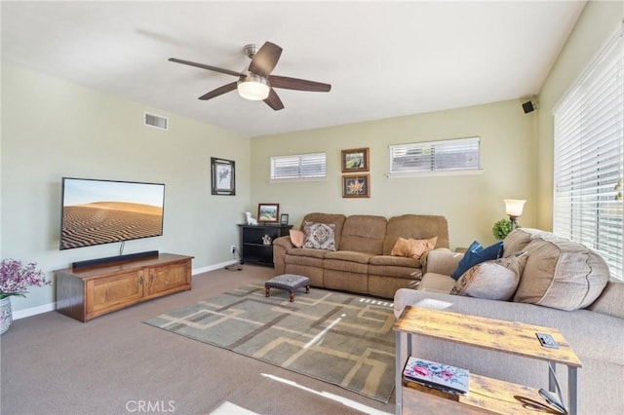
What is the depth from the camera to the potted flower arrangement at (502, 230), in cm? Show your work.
Edges: (501, 219), (501, 240)
True span across the view ≈ 26.7 cm
Span in pixels = 240 − 219 = 21 px
Focal length ≈ 280 px
Depth = focal length × true span / span in pixels = 280 × 26.7 / 21 = 356.0 cm
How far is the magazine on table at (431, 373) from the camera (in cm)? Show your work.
Edges: (403, 368), (469, 383)
True span across the view ≈ 32.7 cm
Span in pixels = √((469 − 403)² + (383 − 368)²) = 68 px
Depth = focal length × true span / span in pixels = 280 × 32.7 / 68 = 134.6 cm
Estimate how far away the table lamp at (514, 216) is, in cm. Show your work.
Edges: (512, 199), (512, 230)
True span across the view ≈ 37.1 cm
Span in pixels = 230 − 199 = 31 px
Depth = focal length × true span / span in pixels = 280 × 37.1 / 31 = 335.1 cm
